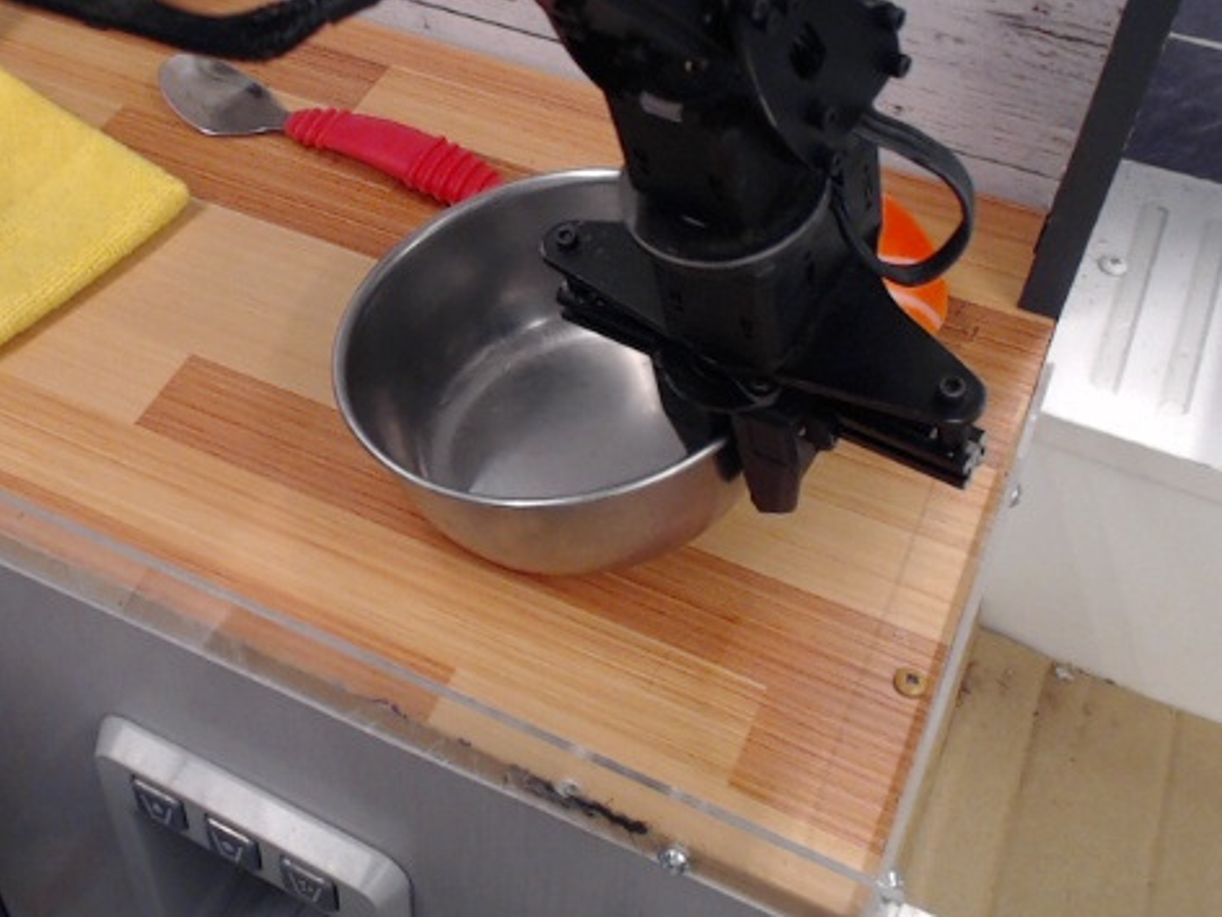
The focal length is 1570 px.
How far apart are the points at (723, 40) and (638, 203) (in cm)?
6.0
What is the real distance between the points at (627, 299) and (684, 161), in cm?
6.9
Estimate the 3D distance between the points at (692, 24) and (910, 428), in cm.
13.0
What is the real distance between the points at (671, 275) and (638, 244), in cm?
2.3
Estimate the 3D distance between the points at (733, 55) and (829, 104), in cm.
2.9
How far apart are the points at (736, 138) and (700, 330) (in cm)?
7.1
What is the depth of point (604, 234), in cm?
35.6
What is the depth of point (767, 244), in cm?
28.7
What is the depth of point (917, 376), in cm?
31.4
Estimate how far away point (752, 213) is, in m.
0.284
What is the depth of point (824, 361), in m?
0.321
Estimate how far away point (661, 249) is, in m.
0.293
